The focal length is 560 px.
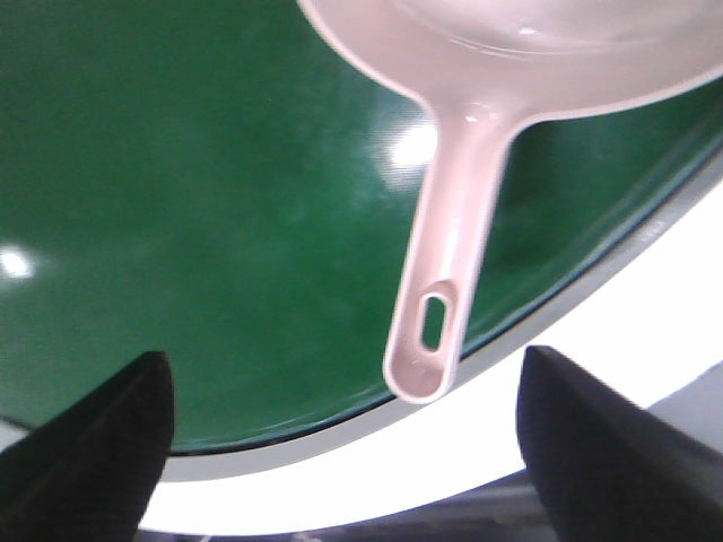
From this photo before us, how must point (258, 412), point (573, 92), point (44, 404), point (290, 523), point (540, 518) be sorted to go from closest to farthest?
1. point (573, 92)
2. point (540, 518)
3. point (290, 523)
4. point (258, 412)
5. point (44, 404)

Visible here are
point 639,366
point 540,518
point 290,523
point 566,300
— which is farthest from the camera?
point 290,523

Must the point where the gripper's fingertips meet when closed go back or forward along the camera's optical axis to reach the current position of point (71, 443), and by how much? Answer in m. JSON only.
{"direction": "back", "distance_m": 0.042}

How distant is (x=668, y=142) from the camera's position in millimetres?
255

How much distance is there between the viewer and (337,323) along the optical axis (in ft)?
1.288

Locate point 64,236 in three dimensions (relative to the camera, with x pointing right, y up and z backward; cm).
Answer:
(-25.2, 0.8, -50.0)

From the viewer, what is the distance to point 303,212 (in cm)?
36.6

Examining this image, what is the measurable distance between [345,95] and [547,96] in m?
0.122

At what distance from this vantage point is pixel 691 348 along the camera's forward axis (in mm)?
242

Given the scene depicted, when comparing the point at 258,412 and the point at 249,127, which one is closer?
the point at 249,127

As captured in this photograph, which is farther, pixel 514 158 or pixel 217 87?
pixel 217 87

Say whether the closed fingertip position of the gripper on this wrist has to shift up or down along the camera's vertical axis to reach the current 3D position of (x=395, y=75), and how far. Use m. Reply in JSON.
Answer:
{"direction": "up", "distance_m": 0.102}

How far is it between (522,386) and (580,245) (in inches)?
7.20

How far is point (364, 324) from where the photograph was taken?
1.249 ft

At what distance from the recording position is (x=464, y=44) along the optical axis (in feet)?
0.879

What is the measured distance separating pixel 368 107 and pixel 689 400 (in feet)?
0.729

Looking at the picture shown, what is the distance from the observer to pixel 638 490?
0.257 ft

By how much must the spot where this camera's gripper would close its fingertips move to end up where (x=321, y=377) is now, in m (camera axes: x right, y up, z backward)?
(-0.020, -0.070, -0.301)

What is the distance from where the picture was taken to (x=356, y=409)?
412 mm

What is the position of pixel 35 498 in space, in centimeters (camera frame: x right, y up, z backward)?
(-3.7, -3.0, -6.7)

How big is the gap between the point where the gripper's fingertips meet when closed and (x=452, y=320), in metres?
0.130

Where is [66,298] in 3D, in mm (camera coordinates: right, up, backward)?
(-272, -52, -543)

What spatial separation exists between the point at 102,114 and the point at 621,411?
41.3 centimetres

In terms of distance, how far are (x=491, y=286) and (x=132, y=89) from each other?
276mm

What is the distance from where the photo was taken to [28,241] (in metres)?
0.530

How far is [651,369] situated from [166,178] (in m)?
0.330

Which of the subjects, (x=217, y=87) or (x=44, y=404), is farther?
(x=44, y=404)
